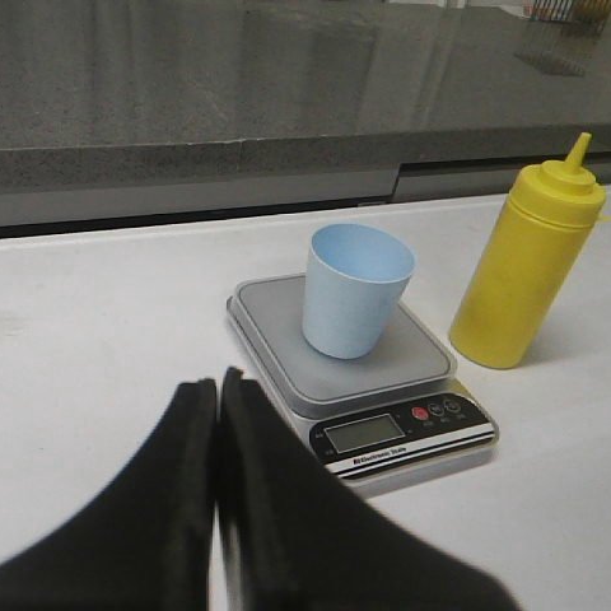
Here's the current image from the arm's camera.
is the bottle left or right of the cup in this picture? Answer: right
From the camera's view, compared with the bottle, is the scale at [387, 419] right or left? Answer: left
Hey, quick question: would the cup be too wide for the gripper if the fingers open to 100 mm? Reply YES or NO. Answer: NO
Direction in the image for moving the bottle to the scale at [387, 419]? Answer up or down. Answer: down
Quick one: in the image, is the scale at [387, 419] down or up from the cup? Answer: down
